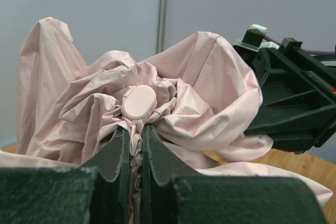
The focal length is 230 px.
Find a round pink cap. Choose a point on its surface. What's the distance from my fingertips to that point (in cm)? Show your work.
Where the fingertips would meet: at (136, 125), depth ≈ 14.9 cm
Round pink cap: at (139, 102), depth ≈ 13.2 cm
Ahead = object depth − fingertip depth = 13.2 − 14.9 = -1.7 cm
Right of the fingertips ≈ 0.2 cm
Down from the fingertips ≈ -1.6 cm
Distance = √(ahead² + right² + down²) = √((-1.7)² + 0.2² + (-1.6)²) = 2.3 cm
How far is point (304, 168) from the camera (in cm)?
59.8
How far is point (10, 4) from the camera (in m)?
0.57
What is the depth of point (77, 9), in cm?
69.9
